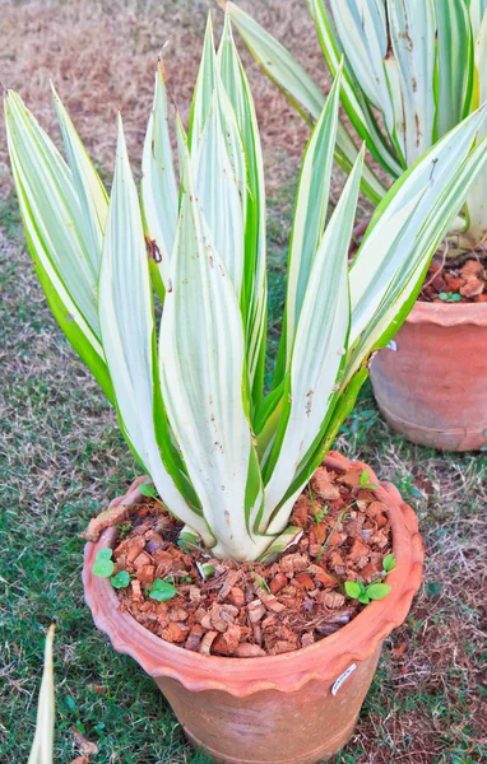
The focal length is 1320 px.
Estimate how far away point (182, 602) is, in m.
1.333
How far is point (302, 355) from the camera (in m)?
1.196
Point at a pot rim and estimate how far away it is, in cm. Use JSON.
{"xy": [282, 664], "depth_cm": 125.2}
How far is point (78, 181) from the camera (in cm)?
128.1
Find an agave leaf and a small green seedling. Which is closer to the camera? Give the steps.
Agave leaf: at (210, 382), depth: about 115.8 cm
Small green seedling: at (366, 591), depth: about 130.7 cm
Compare the depths: 115.8 < 130.7
Closer to the camera: agave leaf
